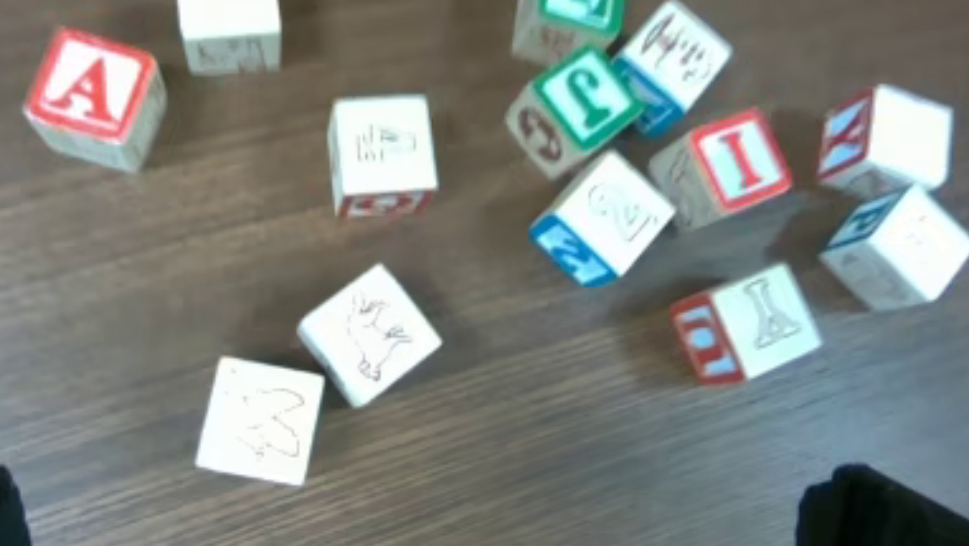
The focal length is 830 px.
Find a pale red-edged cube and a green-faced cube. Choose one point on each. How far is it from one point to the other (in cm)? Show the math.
Pale red-edged cube: pixel (721, 173), depth ≈ 27.0 cm
Green-faced cube: pixel (574, 110), depth ≈ 26.7 cm
Difference across the image ≈ 5.3 cm
Depth difference = 27.0 - 26.7 = 0.3 cm
Distance = sqrt(difference across the image^2 + depth difference^2) = sqrt(5.3^2 + 0.3^2) = 5.3 cm
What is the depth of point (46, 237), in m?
0.257
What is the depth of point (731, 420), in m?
0.281
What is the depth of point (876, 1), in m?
0.338
